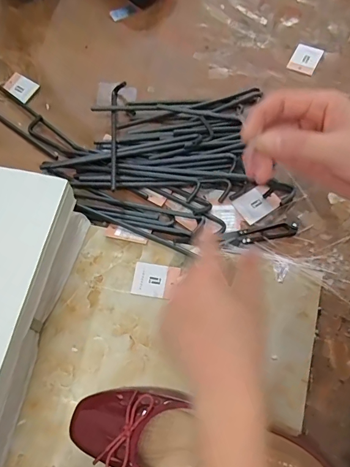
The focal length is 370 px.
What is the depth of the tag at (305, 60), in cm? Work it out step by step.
Opposite edges: (312, 46), (298, 73)
Real size ≈ 4.3 cm
Size in the image = √((312 - 298)² + (73 - 46)²) = 30 px
Depth = focal length × real size / size in the image = 370 × 4.3 / 30 = 53.0 cm
